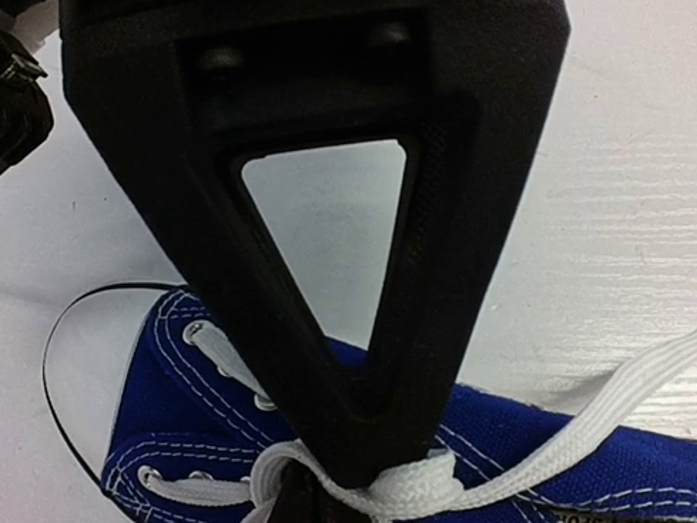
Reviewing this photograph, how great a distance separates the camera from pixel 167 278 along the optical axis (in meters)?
0.197

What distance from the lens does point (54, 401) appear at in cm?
14.6

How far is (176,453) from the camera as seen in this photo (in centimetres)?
12.6

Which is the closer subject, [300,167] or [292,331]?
[292,331]

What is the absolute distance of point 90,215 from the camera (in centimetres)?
22.7

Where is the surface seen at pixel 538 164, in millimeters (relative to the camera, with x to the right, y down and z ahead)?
(71, -35, 169)

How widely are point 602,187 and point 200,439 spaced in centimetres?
15.7

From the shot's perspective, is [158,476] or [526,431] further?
[158,476]

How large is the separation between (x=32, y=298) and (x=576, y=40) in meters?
0.296

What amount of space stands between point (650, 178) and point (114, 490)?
8.42 inches

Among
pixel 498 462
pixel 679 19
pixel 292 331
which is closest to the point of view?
pixel 292 331

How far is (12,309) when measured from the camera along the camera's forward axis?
0.222m

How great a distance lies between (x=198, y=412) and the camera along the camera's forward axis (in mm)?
127

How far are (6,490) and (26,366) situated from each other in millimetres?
66

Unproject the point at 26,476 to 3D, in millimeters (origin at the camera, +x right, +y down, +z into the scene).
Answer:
(-151, 107, 182)

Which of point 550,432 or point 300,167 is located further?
point 300,167

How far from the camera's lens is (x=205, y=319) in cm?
13.7

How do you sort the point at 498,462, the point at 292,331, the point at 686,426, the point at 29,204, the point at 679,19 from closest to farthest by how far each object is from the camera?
the point at 292,331, the point at 498,462, the point at 686,426, the point at 679,19, the point at 29,204

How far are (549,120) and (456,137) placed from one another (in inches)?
5.39

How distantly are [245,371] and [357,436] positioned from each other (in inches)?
1.91

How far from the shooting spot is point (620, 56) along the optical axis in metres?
0.174

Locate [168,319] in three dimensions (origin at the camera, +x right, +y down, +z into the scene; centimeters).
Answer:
(-5.3, 1.8, 13.7)

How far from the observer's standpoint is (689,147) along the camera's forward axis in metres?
0.153
